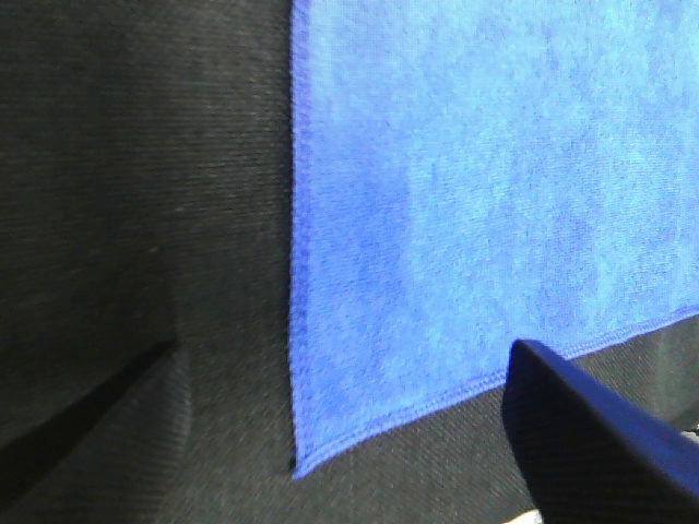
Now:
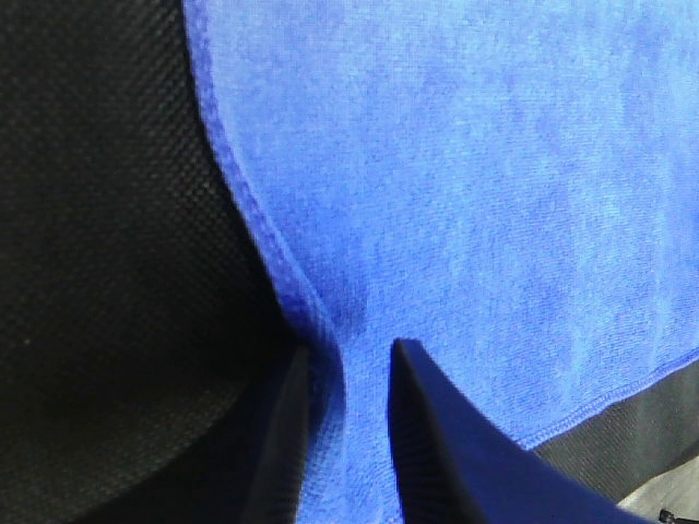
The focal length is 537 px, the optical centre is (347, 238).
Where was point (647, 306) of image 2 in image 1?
[667, 249]
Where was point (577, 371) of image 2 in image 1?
[602, 301]
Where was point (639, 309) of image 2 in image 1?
[661, 251]
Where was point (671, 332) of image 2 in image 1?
[692, 279]
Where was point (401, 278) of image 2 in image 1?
[452, 197]
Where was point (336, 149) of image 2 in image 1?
[405, 80]
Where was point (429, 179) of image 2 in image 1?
[478, 113]
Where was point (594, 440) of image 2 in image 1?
[617, 368]
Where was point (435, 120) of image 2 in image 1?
[484, 63]
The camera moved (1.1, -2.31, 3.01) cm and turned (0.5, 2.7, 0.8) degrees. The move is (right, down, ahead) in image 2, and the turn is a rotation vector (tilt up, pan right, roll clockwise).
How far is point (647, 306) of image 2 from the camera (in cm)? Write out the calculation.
Same point in image 1: (667, 249)
Lens distortion: small
Without the rotation = (667, 249) rotated by (-0.5, -2.7, -0.8) degrees = (634, 249)
Shift in y = 249 − 306 = -57 px
Pixels from centre = 249 − 238 = 11 px
Depth = (focal length × move down − pixels from centre × move ahead) ÷ shift = (537 × (-2.31) − 11 × 3.01) ÷ (-57) = (-1240.47 − 33.11) ÷ (-57) = -1273.58 ÷ (-57) = 22.3 cm
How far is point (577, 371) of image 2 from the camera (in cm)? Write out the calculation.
Same point in image 1: (602, 301)
Lens distortion: small
Without the rotation = (602, 301) rotated by (-0.5, -2.7, -0.8) degrees = (573, 301)
Shift in y = 301 − 371 = -70 px
Pixels from centre = 301 − 238 = 63 px
Depth = (focal length × move down − pixels from centre × move ahead) ÷ shift = (537 × (-2.31) − 63 × 3.01) ÷ (-70) = (-1240.47 − 189.63) ÷ (-70) = -1430.1 ÷ (-70) = 20.4 cm
